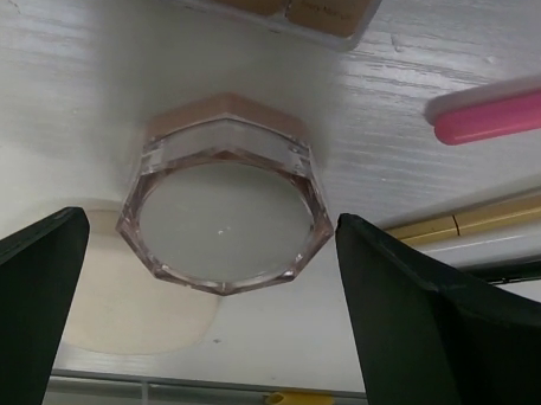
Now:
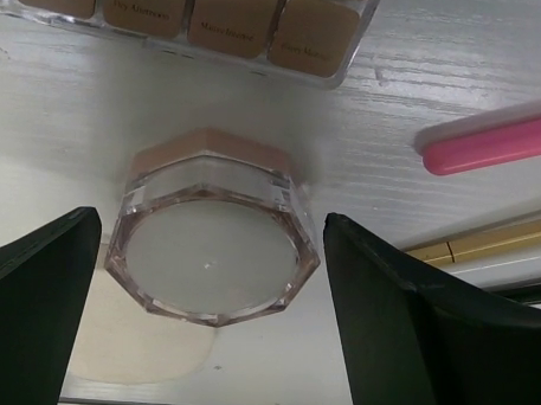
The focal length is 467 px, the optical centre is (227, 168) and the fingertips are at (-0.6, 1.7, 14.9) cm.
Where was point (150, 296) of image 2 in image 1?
[160, 261]
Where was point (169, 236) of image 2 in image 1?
[184, 198]
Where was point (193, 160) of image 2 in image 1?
[214, 123]
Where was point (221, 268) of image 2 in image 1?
[234, 234]
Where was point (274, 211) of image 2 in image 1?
[293, 176]
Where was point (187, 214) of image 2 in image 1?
[205, 177]
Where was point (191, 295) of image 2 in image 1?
[200, 261]
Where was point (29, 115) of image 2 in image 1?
[37, 74]
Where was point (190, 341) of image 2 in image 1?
[192, 311]
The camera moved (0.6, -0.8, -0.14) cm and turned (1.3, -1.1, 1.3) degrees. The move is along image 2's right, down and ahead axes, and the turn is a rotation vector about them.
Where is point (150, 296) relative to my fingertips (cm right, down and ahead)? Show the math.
Match in image 1: (160, 261)
Lens distortion: small
Corrected for the turn = (160, 261) rotated by (-1.3, 1.1, -1.3) degrees = (171, 273)
Parallax in y = 273 - 296 = -23 px
Pixels from centre = 273 - 168 = 105 px
Depth = (focal length · move down - pixels from centre · move ahead) / parallax = (467 · (-0.8) - 105 · (-0.14)) / (-23) = (-373.6 - (-14.7)) / (-23) = -358.9 / (-23) = 15.6 cm
Right of the camera = (x - centre x) · depth / focal length = (150 - 227) · 15.6 / 467 = -2.6 cm
Down from the camera = (y - centre y) · depth / focal length = (296 - 168) · 15.6 / 467 = 4.3 cm
From the fingertips = (right, down, depth) - fingertips = (-2.6, 4.3, 15.6) - (-0.6, 1.7, 14.9) = (-2.0, 2.6, 0.7) cm
Between the fingers? no
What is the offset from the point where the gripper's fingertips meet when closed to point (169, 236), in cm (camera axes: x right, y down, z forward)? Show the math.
Match in image 1: (184, 198)
Lens distortion: small
Corrected for the turn = (184, 198) rotated by (-1.3, 1.1, -1.3) degrees = (194, 209)
Parallax in y = 209 - 236 = -27 px
Pixels from centre = 209 - 168 = 41 px
Depth = (focal length · move down - pixels from centre · move ahead) / parallax = (467 · (-0.8) - 41 · (-0.14)) / (-27) = (-373.6 - (-5.74)) / (-27) = -367.86 / (-27) = 13.6 cm
Right of the camera = (x - centre x) · depth / focal length = (169 - 227) · 13.6 / 467 = -1.7 cm
Down from the camera = (y - centre y) · depth / focal length = (236 - 168) · 13.6 / 467 = 2.0 cm
From the fingertips = (right, down, depth) - fingertips = (-1.7, 2.0, 13.6) - (-0.6, 1.7, 14.9) = (-1.1, 0.3, -1.3) cm
Between the fingers? yes
